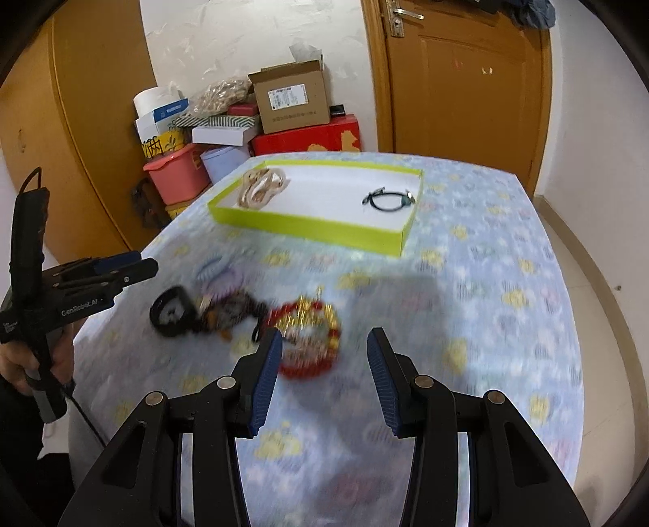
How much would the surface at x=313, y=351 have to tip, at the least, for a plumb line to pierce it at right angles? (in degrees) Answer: 10
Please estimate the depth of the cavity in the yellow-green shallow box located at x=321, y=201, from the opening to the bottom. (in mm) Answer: 30
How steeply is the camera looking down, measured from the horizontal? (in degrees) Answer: 44
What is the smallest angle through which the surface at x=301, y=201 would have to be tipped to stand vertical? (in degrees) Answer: 90
